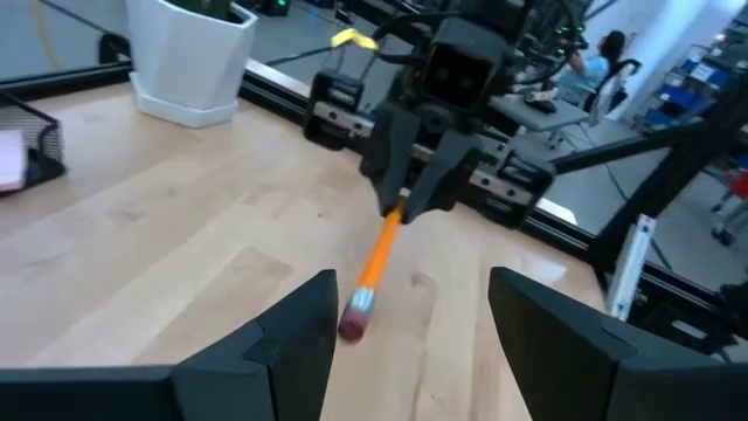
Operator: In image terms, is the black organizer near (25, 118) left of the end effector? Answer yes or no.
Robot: Yes.
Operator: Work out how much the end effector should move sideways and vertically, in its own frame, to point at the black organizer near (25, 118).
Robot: 320 millimetres left; 22 millimetres up.
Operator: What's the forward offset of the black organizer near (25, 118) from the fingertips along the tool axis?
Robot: Roughly 240 millimetres.
